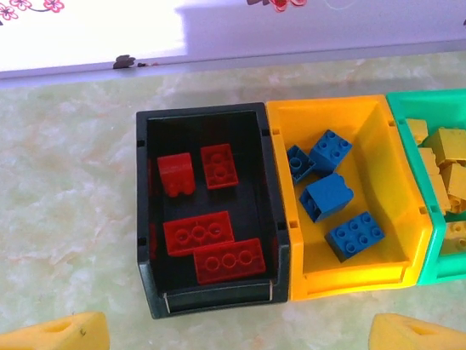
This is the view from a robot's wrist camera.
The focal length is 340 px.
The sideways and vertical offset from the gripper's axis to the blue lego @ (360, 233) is 12 cm right and 11 cm down.
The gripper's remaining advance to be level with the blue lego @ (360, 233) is 21 cm.
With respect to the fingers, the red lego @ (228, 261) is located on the left.
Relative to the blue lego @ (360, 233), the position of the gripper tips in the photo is lower.
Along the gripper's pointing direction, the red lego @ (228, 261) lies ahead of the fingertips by 18 cm.
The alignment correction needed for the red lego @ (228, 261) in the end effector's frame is 1 cm left and 13 cm down.
